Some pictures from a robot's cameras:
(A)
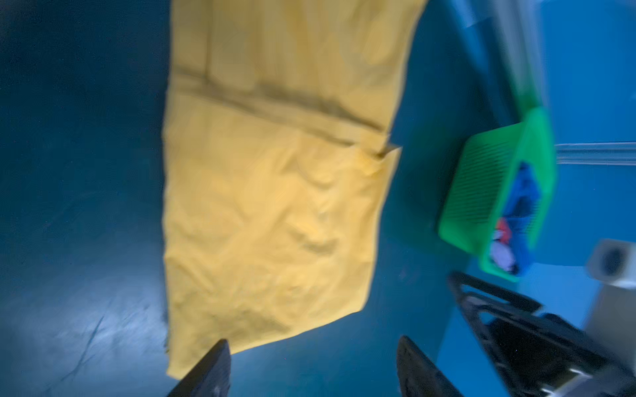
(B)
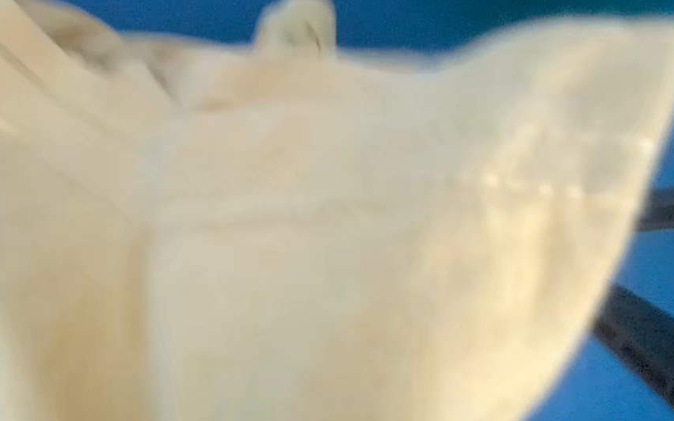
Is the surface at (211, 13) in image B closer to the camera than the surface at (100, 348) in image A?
No.
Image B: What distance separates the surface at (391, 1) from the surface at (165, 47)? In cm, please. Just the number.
11.6
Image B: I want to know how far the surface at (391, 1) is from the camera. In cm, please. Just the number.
27.4
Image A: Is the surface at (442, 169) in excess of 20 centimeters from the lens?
Yes.
